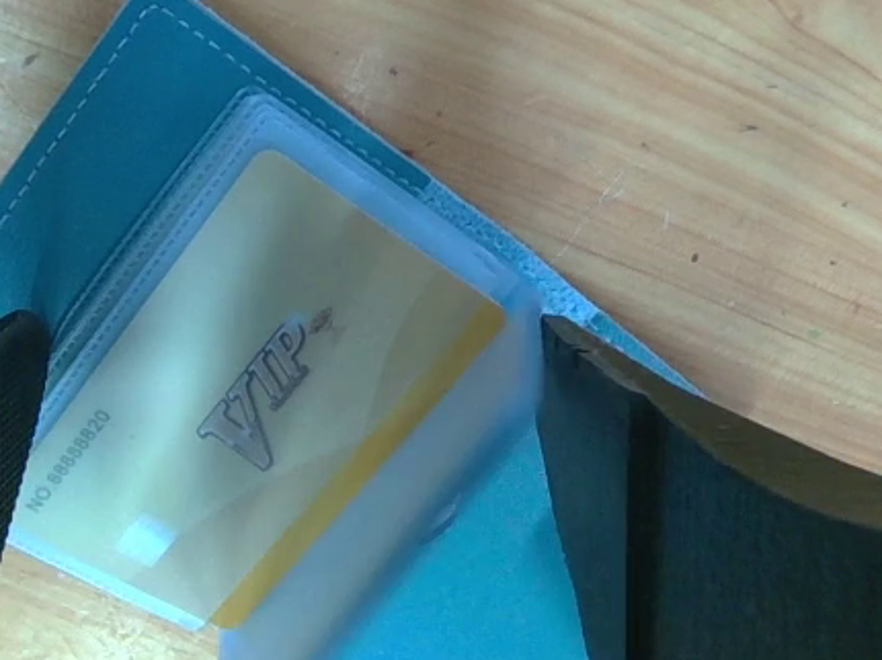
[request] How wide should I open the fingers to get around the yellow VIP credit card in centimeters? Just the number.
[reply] 5.2
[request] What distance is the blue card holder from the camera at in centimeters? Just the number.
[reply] 17.2
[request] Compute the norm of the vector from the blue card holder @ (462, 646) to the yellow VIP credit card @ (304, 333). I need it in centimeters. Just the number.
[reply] 7.5
